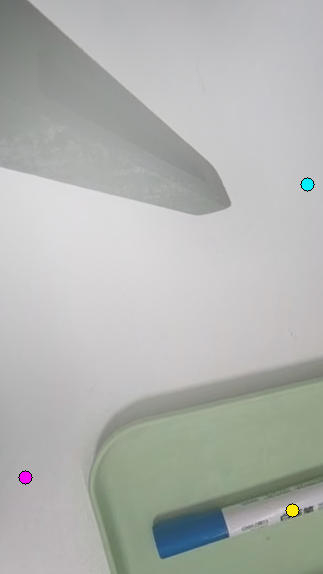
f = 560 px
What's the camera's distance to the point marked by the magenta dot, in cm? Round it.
28 centimeters
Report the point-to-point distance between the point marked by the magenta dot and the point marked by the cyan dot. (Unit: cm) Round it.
20 centimeters
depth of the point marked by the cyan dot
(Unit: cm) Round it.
28 centimeters
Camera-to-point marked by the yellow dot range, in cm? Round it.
27 centimeters
